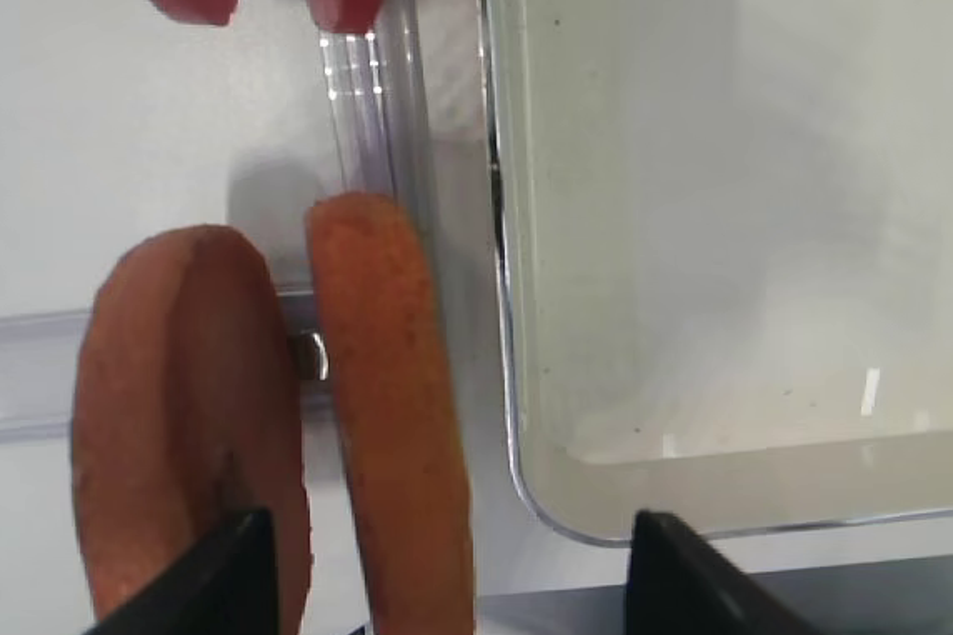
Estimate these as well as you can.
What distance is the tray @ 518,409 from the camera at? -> I'd estimate 208 mm.
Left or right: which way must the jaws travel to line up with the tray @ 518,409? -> That's right.
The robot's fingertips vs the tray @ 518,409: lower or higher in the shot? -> In the shot, the robot's fingertips appear lower than the tray @ 518,409.
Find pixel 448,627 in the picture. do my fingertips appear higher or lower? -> The fingertips are higher in the picture.
